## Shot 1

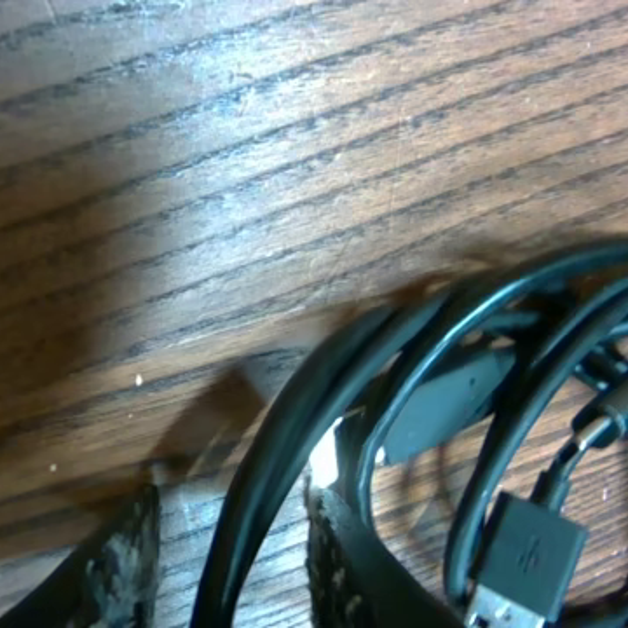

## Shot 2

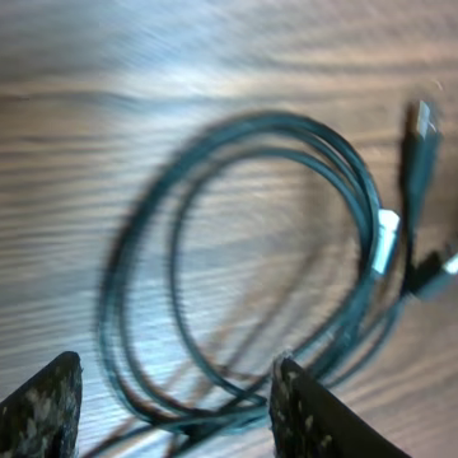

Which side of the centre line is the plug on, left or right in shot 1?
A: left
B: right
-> B
